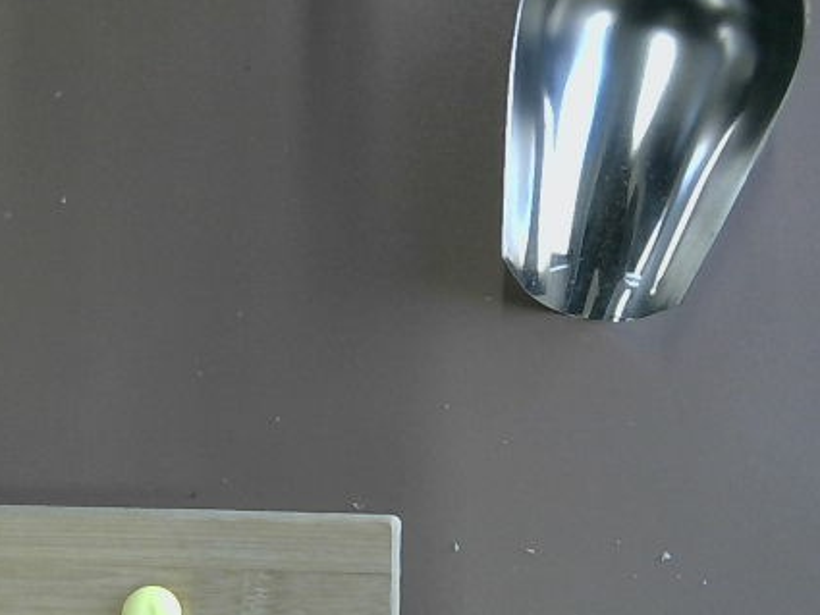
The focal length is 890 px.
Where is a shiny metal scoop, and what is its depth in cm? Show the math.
Location: (655, 53)
Opposite edges: (508, 115), (766, 133)
Span in the image = sqrt((766 - 508)**2 + (133 - 115)**2) = 259 px
Actual span ~ 8.9 cm
Depth = focal length * actual span / span in the image = 890 * 8.9 / 259 = 30.6 cm
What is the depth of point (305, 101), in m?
0.350
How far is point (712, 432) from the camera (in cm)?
34.0
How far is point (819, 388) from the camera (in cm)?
33.7
